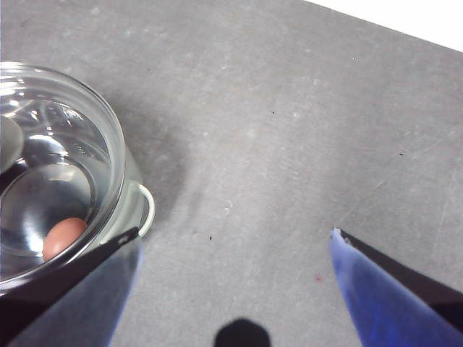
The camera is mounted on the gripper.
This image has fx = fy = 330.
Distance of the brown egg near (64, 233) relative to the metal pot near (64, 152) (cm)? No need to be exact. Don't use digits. Thirteen centimetres.
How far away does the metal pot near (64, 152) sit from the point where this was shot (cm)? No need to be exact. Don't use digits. Forty-four centimetres.
